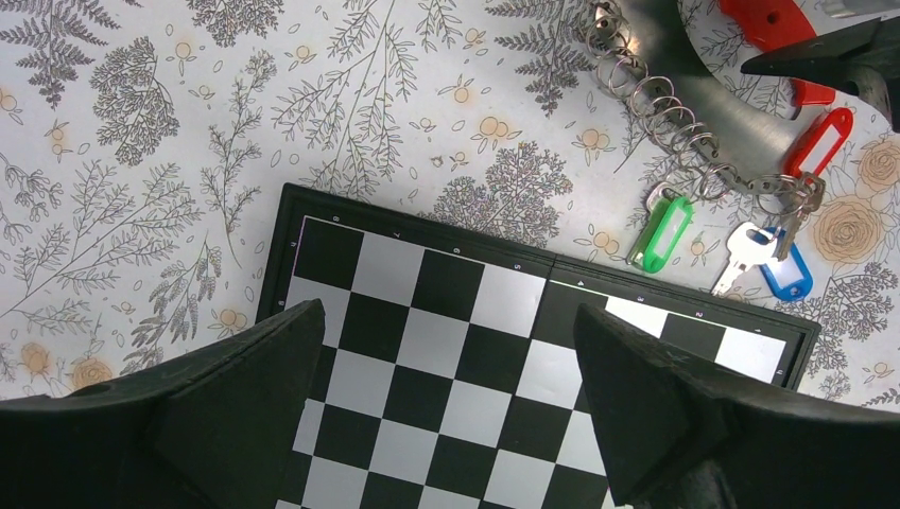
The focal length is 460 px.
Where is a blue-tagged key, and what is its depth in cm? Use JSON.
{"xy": [789, 278], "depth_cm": 27.3}
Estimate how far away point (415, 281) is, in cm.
26.3
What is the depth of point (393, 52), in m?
0.266
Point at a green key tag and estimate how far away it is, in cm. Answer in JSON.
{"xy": [673, 212], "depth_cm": 26.7}
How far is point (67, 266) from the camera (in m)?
0.290
